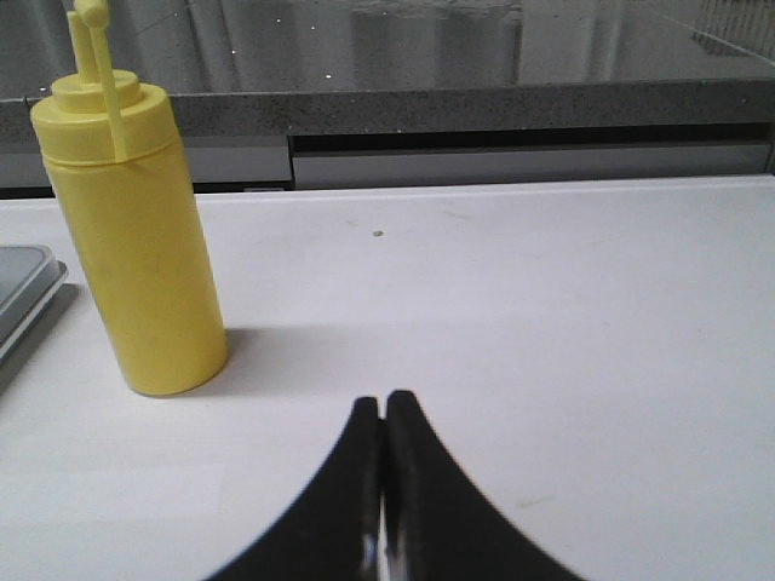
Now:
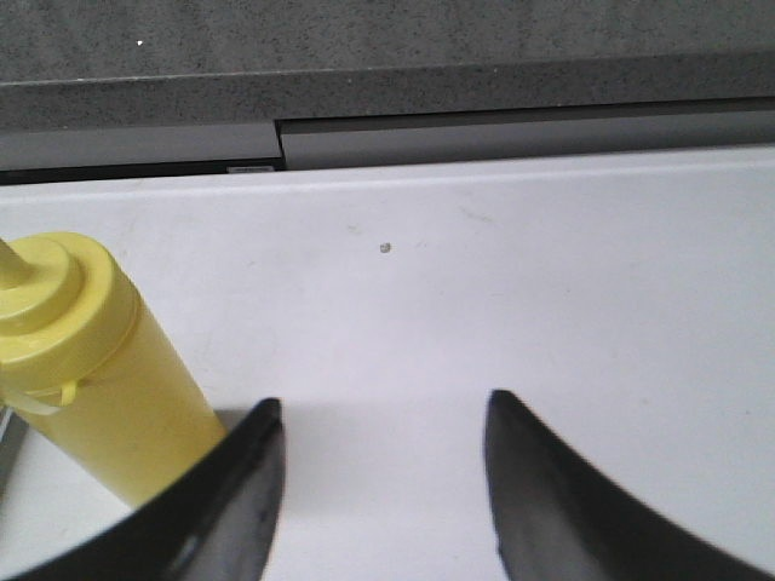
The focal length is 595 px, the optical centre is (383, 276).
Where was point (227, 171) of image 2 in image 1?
[243, 190]
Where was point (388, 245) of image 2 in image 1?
[380, 232]
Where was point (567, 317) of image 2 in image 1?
[536, 274]
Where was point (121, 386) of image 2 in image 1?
[158, 187]
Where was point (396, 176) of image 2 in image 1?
[389, 192]
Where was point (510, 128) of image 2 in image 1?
[486, 157]
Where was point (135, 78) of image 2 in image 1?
[179, 95]
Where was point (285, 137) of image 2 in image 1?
[296, 160]
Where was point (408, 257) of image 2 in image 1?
[398, 239]
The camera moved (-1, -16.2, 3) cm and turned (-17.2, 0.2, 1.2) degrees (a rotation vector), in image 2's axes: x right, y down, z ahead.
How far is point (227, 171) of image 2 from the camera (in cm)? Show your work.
Match in image 1: (243, 190)
Lens distortion: small
Without the rotation = (243, 190) rotated by (17.2, -0.2, -1.2) degrees = (223, -4)
Shift in y = -4 - 171 = -175 px
Pixels from centre = -4 - 276 = -280 px
Depth = (focal length × move down - pixels from centre × move ahead) / shift = (595 × (-16.2) - (-280) × 3) / (-175) = (-9639 - (-840)) / (-175) = -8799 / (-175) = 50.3 cm
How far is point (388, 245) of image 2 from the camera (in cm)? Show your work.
Match in image 1: (380, 232)
Lens distortion: small
Without the rotation = (380, 232) rotated by (17.2, -0.2, -1.2) degrees = (375, 43)
Shift in y = 43 - 245 = -202 px
Pixels from centre = 43 - 276 = -233 px
Depth = (focal length × move down - pixels from centre × move ahead) / shift = (595 × (-16.2) - (-233) × 3) / (-202) = (-9639 - (-699)) / (-202) = -8940 / (-202) = 44.3 cm
